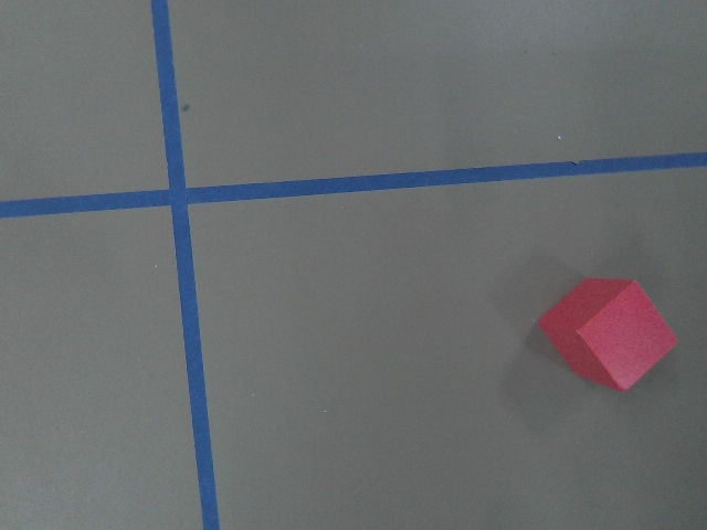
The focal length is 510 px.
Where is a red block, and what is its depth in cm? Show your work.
Position in the image: (608, 328)
Endpoints: (573, 290), (645, 372)
Size in pixels = √((645 − 573)² + (372 − 290)²) = 109 px
Physical size ≈ 6.8 cm
Distance = focal length × physical size ÷ size in pixels = 510 × 6.8 ÷ 109 = 31.8 cm
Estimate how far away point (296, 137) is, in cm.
33.1
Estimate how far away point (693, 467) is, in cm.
37.6
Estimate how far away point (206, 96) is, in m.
0.323
